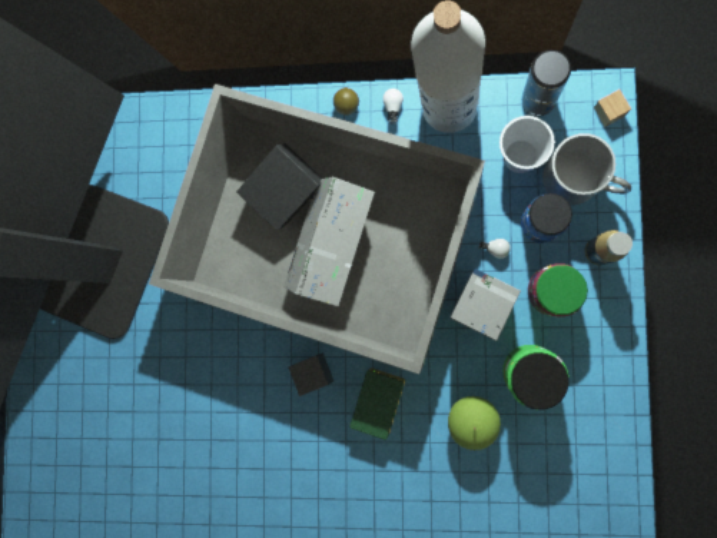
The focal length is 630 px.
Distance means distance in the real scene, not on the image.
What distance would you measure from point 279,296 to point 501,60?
100.4 cm

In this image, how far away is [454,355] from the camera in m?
0.947

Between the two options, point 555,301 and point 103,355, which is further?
point 103,355

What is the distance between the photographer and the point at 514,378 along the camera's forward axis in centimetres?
81.8

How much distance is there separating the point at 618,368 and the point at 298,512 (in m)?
0.529

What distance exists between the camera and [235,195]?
3.316ft

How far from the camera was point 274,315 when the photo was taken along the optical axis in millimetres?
881

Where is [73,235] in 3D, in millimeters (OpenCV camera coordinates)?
(-463, -55, 1042)

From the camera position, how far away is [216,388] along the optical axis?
3.285ft

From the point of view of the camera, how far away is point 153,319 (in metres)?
1.023

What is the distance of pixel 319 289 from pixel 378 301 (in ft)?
0.391

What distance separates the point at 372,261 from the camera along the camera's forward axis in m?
0.971

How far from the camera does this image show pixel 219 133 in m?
0.938

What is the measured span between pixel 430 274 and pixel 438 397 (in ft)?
0.611

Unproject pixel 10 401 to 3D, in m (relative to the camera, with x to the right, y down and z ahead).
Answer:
(-0.565, 0.215, 1.053)
